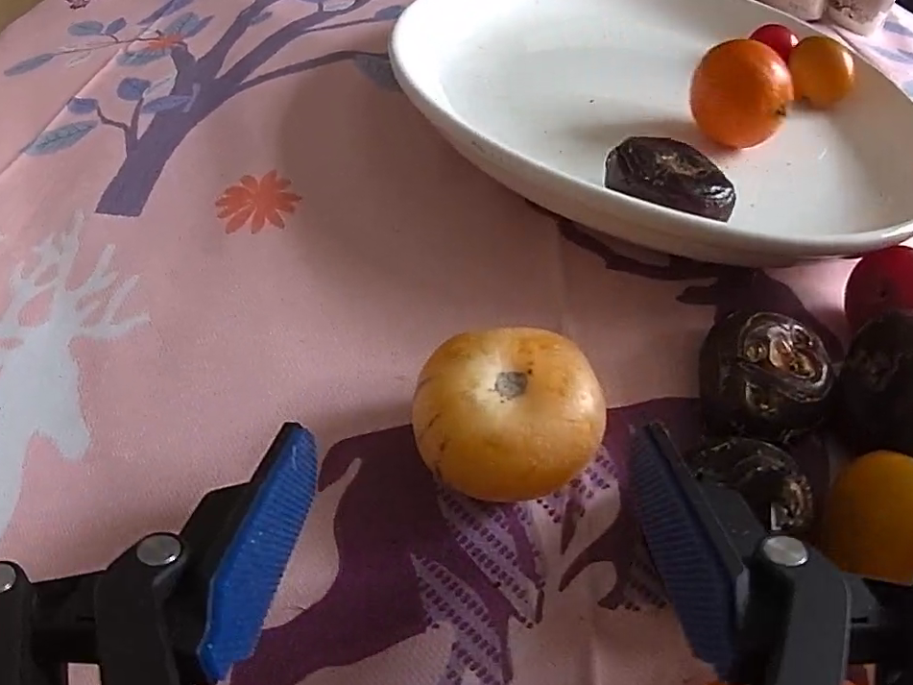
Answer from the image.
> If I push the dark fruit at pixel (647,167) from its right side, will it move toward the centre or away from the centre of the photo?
toward the centre
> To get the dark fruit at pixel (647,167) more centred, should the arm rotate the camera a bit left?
no
